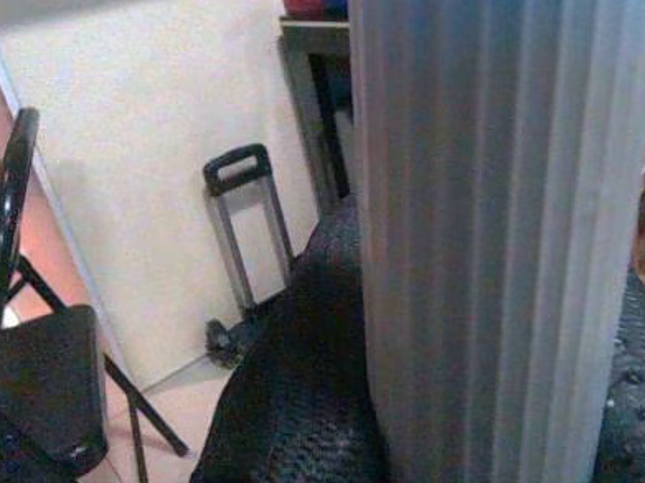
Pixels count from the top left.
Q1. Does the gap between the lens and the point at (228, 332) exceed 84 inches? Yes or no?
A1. No.

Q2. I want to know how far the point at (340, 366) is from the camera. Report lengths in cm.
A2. 6.3 centimetres.

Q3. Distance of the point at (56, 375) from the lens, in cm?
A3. 96.0 centimetres.

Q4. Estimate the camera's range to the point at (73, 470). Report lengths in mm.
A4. 833 millimetres.

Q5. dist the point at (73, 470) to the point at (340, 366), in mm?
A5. 858 millimetres.

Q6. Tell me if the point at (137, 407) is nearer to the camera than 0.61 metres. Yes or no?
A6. No.

